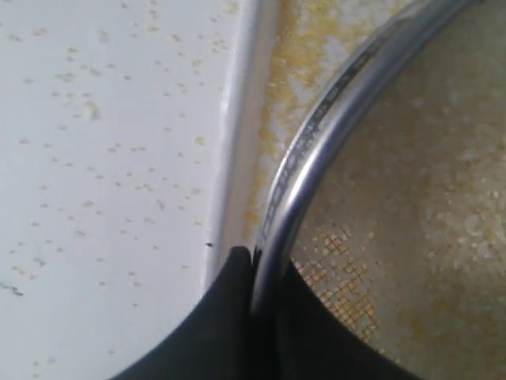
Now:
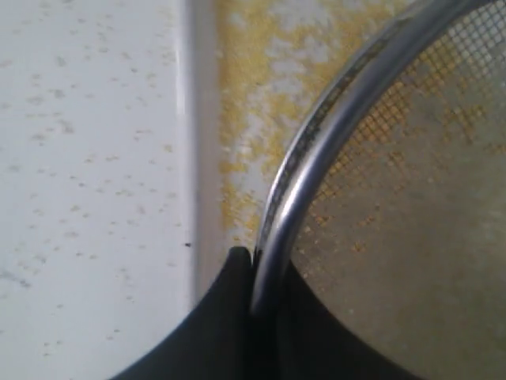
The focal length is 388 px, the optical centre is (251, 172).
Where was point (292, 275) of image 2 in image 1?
on the gripper
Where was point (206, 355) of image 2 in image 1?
on the gripper
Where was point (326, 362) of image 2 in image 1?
on the gripper
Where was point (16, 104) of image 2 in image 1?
out of view
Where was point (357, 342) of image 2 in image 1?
on the gripper
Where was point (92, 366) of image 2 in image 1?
out of view
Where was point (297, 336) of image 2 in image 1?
on the gripper
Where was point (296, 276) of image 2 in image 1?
on the gripper
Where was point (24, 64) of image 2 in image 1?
out of view
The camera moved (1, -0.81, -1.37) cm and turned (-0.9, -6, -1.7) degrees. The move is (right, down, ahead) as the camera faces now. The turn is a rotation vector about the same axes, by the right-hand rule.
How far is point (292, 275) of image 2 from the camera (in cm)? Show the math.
In image 1: it moves with the camera, so can't triangulate
Depth ≈ 9.6 cm
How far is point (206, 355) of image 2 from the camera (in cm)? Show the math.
In image 1: it moves with the camera, so can't triangulate
Depth ≈ 6.5 cm
